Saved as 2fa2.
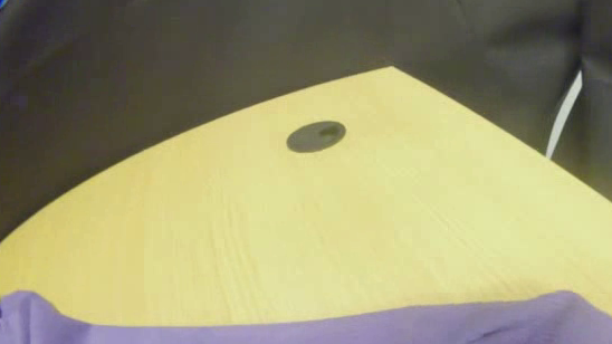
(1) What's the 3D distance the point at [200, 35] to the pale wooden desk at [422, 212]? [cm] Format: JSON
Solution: {"answer_cm": 34.2}
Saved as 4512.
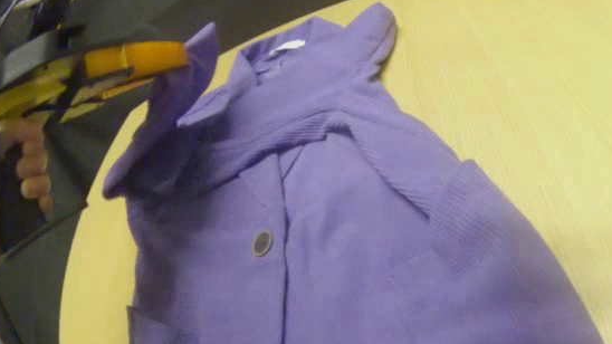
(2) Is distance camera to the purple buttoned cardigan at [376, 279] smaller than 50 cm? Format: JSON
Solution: {"answer": true}
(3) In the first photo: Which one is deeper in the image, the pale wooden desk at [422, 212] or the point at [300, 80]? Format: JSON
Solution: {"answer": "point at [300, 80]"}
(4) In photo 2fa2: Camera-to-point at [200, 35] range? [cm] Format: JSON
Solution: {"answer_cm": 37.6}
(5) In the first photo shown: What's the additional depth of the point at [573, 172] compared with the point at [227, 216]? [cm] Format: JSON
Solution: {"answer_cm": 16.5}
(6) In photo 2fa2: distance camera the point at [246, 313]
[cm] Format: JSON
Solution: {"answer_cm": 16.3}
